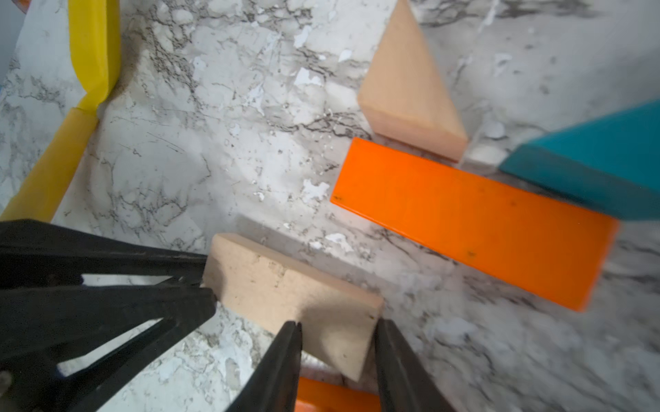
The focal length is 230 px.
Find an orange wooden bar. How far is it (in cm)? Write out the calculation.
Position in the image: (539, 242)
Endpoints: (455, 259), (487, 179)
Apparent size = √((487 − 455)² + (259 − 179)²) = 86 px
True size ≈ 2.7 cm
Distance from the camera = focal length × true size ÷ apparent size = 230 × 2.7 ÷ 86 = 7.2 cm
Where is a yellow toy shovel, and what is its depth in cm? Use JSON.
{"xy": [95, 42], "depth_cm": 17.9}
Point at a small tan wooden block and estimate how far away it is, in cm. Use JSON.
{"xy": [273, 289], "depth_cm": 9.9}
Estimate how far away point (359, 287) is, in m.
0.101
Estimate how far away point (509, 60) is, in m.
0.091
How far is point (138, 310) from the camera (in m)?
0.075
